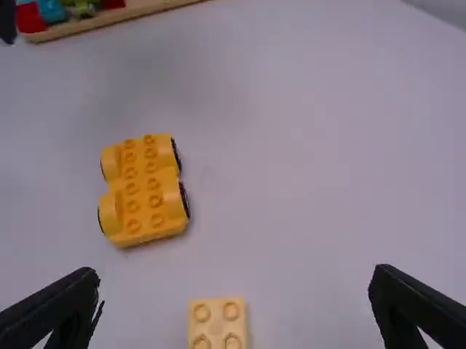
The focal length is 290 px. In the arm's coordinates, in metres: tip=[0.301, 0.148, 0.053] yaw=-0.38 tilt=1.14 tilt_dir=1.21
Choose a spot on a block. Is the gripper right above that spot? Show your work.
Block: pixel (217, 324)
Going straight down, the gripper lands at: (243, 329)
Gap right in the picture: about -0.014 m
Gap up in the picture: about 0.002 m
Picture right, in the arm's axes = (cos(yaw), sin(yaw)) = (cos(-0.38), sin(-0.38)) = (0.929, -0.371)
Picture up, in the arm's axes = (-sin(yaw), cos(yaw)) = (0.371, 0.929)
Move = gap right * picture right + gap up * picture up = -0.014 * (0.929, -0.371) + 0.002 * (0.371, 0.929) = (-0.012, 0.007) m
New position = tip + move = (0.301, 0.148) + (-0.012, 0.007) = (0.289, 0.155) m
Distance to move = sqrt((-0.012)^2 + 0.007^2) = 0.014 m
Lined up (within 0.02 m)? 0.014 < 0.02, so yes
